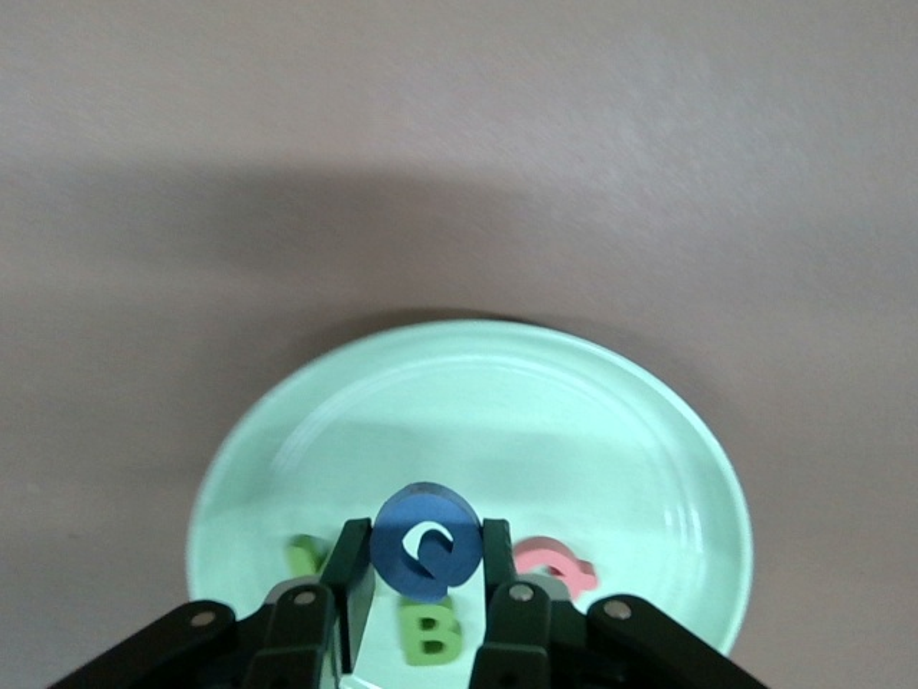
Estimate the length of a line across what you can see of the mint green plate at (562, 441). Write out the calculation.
Actual span ≈ 17.4 cm
Opposite edges: (217, 457), (742, 496)
Span in pixels = √((742 − 217)² + (496 − 457)²) = 526 px
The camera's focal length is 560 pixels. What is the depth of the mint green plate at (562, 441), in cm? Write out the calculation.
Depth = focal length × actual span / span in pixels = 560 × 17.4 / 526 = 18.5 cm
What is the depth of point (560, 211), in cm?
18.7
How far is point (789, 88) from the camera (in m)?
0.176
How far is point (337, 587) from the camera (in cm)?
12.2
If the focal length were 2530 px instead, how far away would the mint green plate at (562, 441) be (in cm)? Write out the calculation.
Depth = focal length × actual span / span in pixels = 2530 × 17.4 / 526 = 83.7 cm
